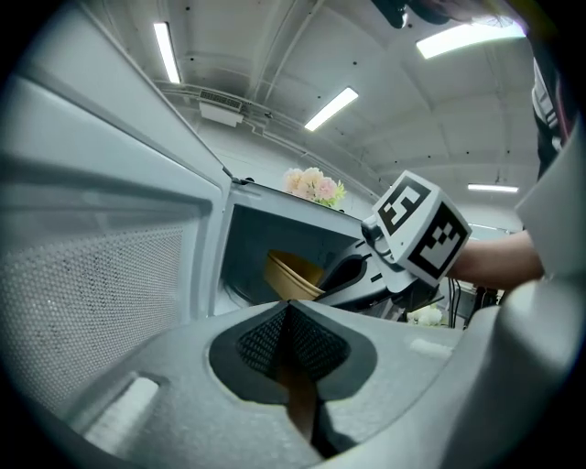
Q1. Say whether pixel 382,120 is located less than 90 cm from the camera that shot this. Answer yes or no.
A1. no

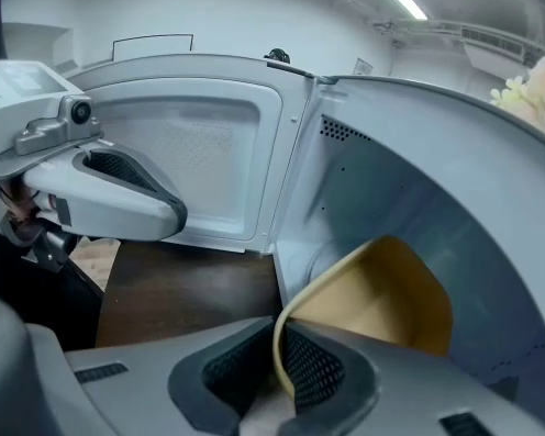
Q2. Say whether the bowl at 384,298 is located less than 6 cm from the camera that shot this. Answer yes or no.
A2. no

